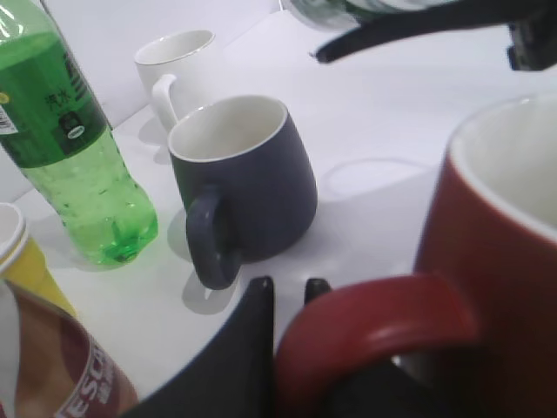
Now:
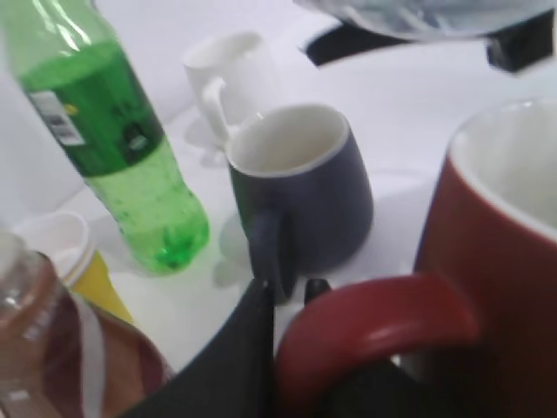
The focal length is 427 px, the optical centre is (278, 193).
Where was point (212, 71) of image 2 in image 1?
[163, 68]
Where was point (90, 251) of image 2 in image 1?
[22, 239]
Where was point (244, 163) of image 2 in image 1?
[183, 150]
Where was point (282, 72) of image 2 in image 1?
[238, 72]
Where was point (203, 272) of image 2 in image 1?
[150, 264]
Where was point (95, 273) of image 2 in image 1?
[29, 262]
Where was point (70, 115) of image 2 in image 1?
[3, 103]
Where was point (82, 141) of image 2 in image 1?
[16, 130]
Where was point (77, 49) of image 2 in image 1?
[10, 36]
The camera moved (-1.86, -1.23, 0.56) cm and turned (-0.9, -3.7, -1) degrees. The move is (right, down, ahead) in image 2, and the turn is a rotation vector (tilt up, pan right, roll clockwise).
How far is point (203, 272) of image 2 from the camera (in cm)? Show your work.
Match in image 1: (150, 264)
Lens distortion: small
With the camera's turn undone = (150, 264) rotated by (0.9, 3.7, 1) degrees = (179, 254)
Shift in x = 179 - 203 = -24 px
Pixels from centre = 179 - 278 = -99 px
Depth = (focal length * move right - pixels from centre * move ahead) / shift = (427 * (-1.86) - (-99) * 0.56) / (-24) = (-794.22 - (-55.44)) / (-24) = -738.78 / (-24) = 30.8 cm
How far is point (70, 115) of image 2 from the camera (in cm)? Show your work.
Match in image 1: (3, 103)
Lens distortion: small
With the camera's turn undone = (3, 103) rotated by (0.9, 3.7, 1) degrees = (41, 95)
Shift in x = 41 - 70 = -29 px
Pixels from centre = 41 - 278 = -237 px
Depth = (focal length * move right - pixels from centre * move ahead) / shift = (427 * (-1.86) - (-237) * 0.56) / (-29) = (-794.22 - (-132.72)) / (-29) = -661.5 / (-29) = 22.8 cm
